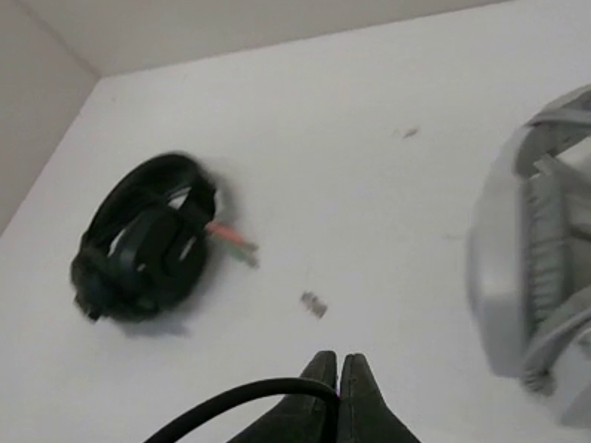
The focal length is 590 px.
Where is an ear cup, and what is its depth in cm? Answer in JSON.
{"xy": [547, 214], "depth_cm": 28.3}
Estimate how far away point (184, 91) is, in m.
0.71
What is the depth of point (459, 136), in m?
0.46
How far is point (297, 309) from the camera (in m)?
0.45
